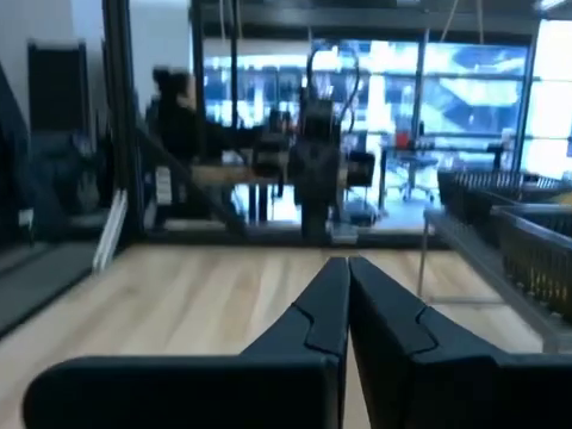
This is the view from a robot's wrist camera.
As far as I can tell, the point at (32, 241) is 0.81 metres from the camera.
From where the picture was taken, the point at (106, 277) is about 0.64 metres away.
The estimated distance from the point at (559, 73) to the point at (548, 32) is 0.42 metres.
The point at (218, 254) and the point at (559, 73) differ in depth, and the closer of them is the point at (218, 254).
A string stretched from the point at (106, 277) to the point at (32, 241) would measure 0.28 metres.
Relative to the camera, the point at (563, 28) sits at a depth of 3.62 metres.
Seen from the camera, the point at (548, 32) lies at a depth of 3.65 metres.
